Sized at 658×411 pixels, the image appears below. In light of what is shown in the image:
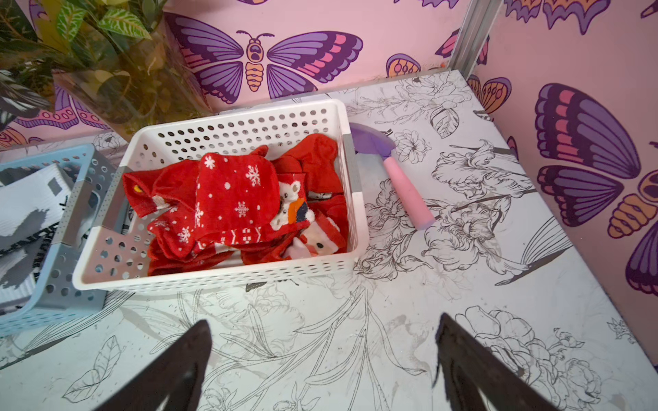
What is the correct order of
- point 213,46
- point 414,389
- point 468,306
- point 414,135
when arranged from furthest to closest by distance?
point 213,46 → point 414,135 → point 468,306 → point 414,389

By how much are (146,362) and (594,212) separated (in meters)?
0.553

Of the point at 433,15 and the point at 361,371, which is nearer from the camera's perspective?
the point at 361,371

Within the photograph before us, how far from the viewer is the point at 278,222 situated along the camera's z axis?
0.273m

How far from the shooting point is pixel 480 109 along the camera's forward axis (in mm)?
385

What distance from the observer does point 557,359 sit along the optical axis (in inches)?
8.89

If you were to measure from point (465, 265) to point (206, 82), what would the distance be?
0.516 meters

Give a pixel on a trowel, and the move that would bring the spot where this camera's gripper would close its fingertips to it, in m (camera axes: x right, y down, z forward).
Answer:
[406,185], offset (0.109, -0.070, 0.207)

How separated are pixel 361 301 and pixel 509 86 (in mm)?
398

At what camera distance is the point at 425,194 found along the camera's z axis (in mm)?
323

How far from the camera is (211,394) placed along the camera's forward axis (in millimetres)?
242

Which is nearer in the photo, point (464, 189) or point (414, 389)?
point (414, 389)

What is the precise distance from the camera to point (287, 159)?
31.8 centimetres

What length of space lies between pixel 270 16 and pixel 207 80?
165 mm

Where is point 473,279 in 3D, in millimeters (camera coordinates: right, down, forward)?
(174, 84, 267)

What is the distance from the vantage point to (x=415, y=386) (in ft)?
0.747

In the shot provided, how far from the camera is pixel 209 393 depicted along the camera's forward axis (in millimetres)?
243

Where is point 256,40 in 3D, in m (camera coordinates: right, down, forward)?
(-0.114, -0.260, 0.402)
